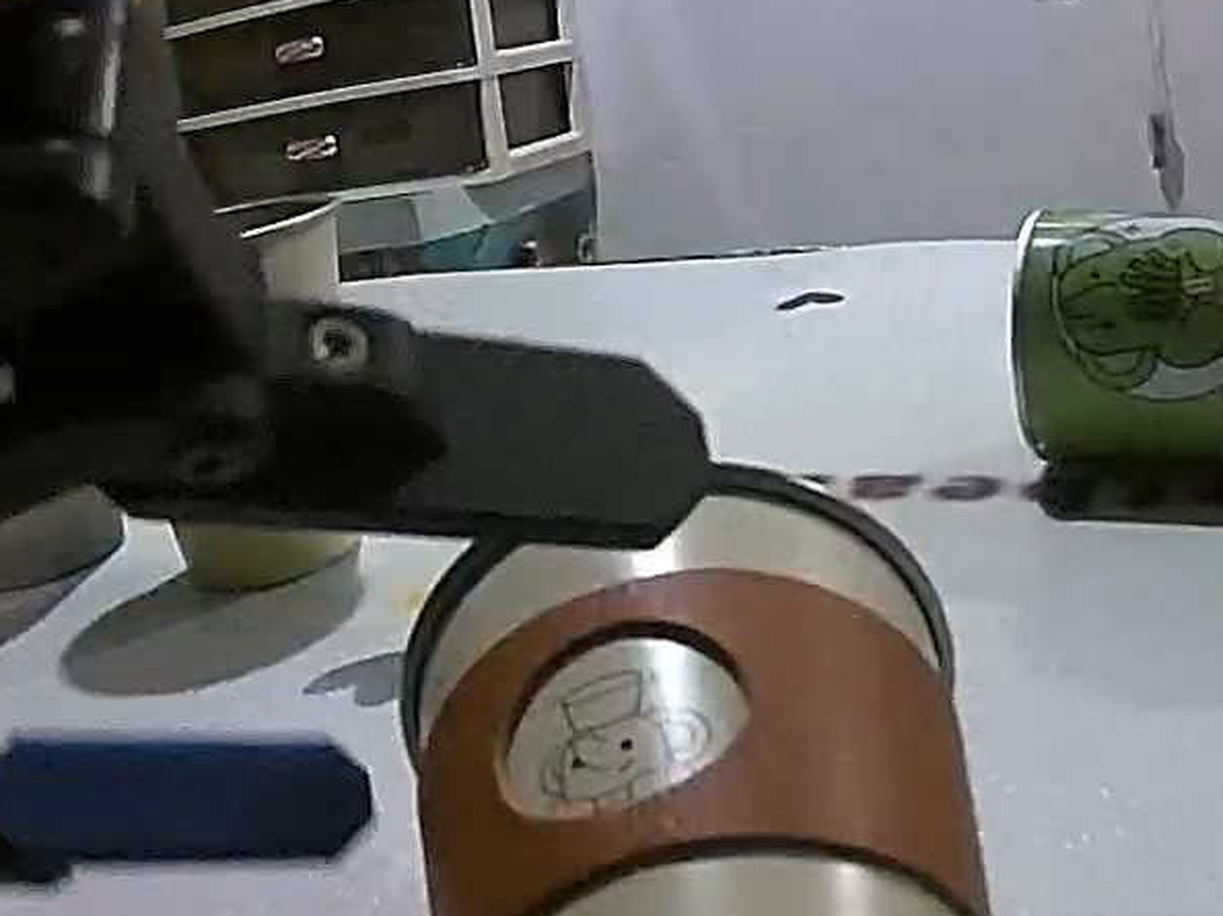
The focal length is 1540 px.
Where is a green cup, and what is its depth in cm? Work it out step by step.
Location: (1160, 336)
Endpoints: (1169, 464), (1171, 217)
Span in pixels = sqrt((1171 - 1169)^2 + (464 - 217)^2) = 247 px
True span: about 6.5 cm
Depth = focal length * true span / span in pixels = 1540 * 6.5 / 247 = 40.5 cm
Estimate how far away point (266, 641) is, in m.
0.39
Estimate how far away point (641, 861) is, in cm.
12.3
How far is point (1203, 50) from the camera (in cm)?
116.5
